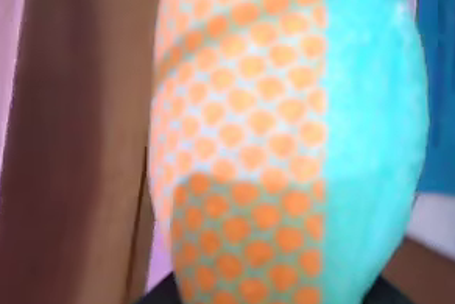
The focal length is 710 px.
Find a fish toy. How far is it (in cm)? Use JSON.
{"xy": [282, 106], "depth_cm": 9.7}
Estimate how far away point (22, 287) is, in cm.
19.6
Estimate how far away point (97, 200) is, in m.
0.219
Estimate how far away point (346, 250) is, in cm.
9.6
